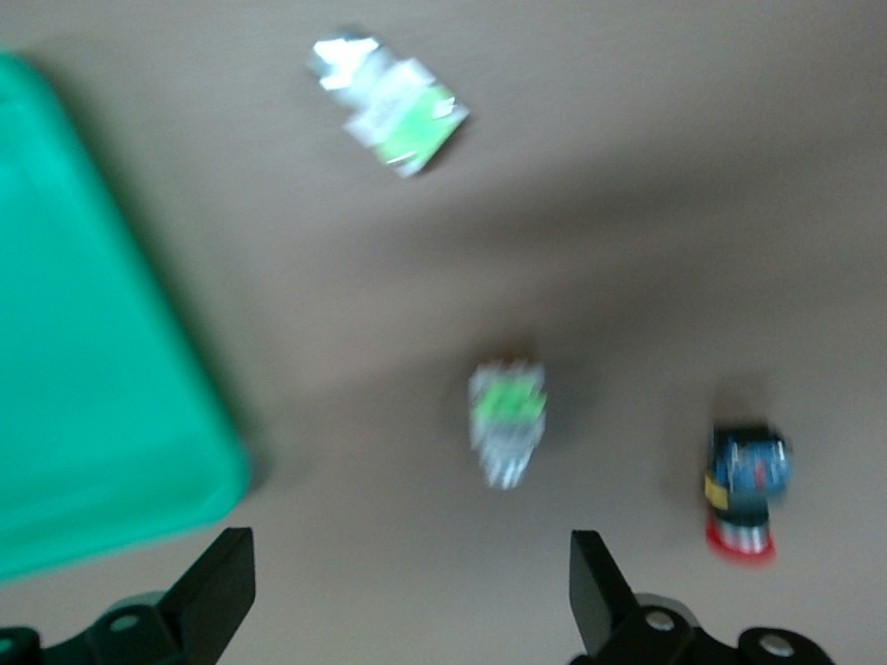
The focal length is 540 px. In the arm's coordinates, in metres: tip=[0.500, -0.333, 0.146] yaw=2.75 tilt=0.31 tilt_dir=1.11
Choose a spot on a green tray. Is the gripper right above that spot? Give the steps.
Green tray: at (83, 348)
Where the gripper would land: (434, 342)
Error right in the image ≈ -0.204 m
Error up in the image ≈ 0.000 m
Image right, in the arm's axes = (cos(yaw), sin(yaw)) = (cos(2.75), sin(2.75)) = (-0.924, 0.382)
Image up, in the arm's axes = (-sin(yaw), cos(yaw)) = (-0.382, -0.924)
Move = error right × image right + error up × image up = -0.204 × (-0.924, 0.382) + 0.000 × (-0.382, -0.924) = (0.188, -0.078) m
New position = tip + move = (0.500, -0.333) + (0.188, -0.078) = (0.688, -0.411) m
Length of the move = √(0.188² + (-0.078)²) = 0.204 m
Lined up (within 0.02 m)? 0.204 ≥ 0.02, so no
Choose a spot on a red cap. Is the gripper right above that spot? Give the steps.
Red cap: at (743, 557)
Where the gripper would land: (434, 342)
Error right in the image ≈ 0.189 m
Error up in the image ≈ -0.138 m
Image right, in the arm's axes = (cos(yaw), sin(yaw)) = (cos(2.75), sin(2.75)) = (-0.924, 0.382)
Image up, in the arm's axes = (-sin(yaw), cos(yaw)) = (-0.382, -0.924)
Move = error right × image right + error up × image up = 0.189 × (-0.924, 0.382) + (-0.138) × (-0.382, -0.924) = (-0.122, 0.200) m
New position = tip + move = (0.500, -0.333) + (-0.122, 0.200) = (0.378, -0.133) m
Length of the move = √((-0.122)² + 0.200²) = 0.234 m
Lined up (within 0.02 m)? 0.234 ≥ 0.02, so no
